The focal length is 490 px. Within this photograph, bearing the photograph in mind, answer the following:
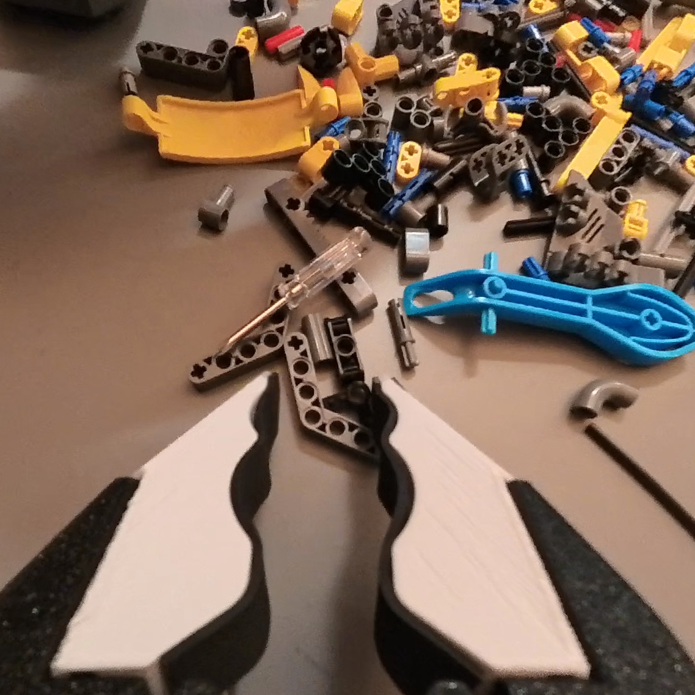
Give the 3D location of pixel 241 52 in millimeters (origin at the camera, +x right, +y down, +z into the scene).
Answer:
(-37, -98, 188)

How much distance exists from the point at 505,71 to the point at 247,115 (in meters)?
0.098

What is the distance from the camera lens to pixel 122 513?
3.18 inches

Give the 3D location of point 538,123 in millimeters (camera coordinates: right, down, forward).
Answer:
(69, -78, 198)

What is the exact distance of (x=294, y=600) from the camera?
13.1cm

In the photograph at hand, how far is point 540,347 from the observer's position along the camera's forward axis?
0.171m

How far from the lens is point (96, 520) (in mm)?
79

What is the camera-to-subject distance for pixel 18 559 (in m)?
0.128

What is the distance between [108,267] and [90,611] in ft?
0.424

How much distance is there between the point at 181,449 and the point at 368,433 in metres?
0.065

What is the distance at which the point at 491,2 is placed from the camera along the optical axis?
0.735ft

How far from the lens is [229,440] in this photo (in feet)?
0.336

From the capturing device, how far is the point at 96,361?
15.4cm

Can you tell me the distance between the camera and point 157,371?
0.507 feet

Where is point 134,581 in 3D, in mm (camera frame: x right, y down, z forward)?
(-32, 36, 68)
